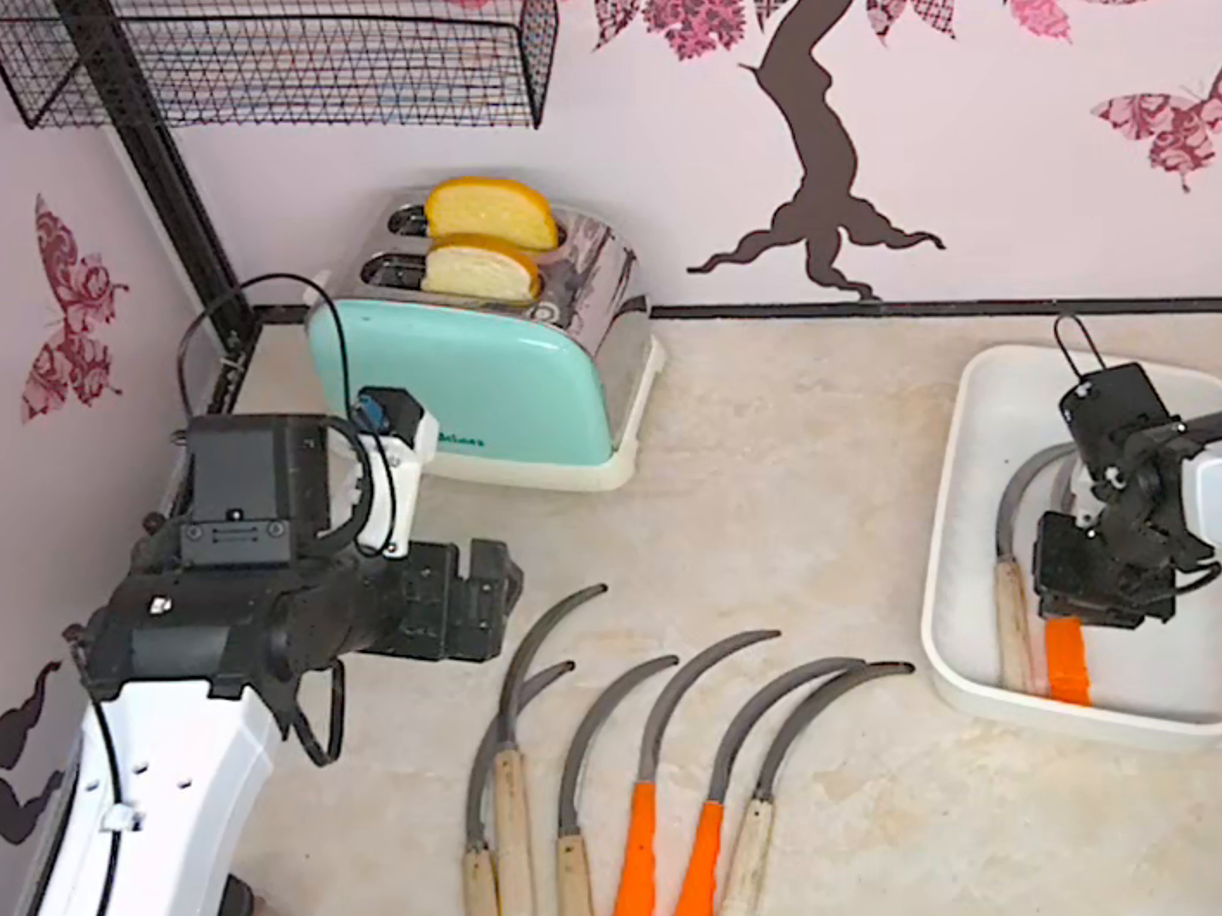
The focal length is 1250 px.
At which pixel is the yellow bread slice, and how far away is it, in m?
(538, 227), 1.034 m
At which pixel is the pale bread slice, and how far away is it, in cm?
(476, 268), 99.7 cm
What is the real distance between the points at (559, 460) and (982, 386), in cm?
37.3
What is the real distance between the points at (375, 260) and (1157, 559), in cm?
65.1
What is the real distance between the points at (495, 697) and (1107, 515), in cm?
48.4
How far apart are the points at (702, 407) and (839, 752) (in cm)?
36.2
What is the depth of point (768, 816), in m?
0.901
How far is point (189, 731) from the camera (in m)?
0.481
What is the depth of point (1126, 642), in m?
0.987
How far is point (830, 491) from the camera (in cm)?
110.6
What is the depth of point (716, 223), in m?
1.226
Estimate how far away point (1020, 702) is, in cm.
89.1
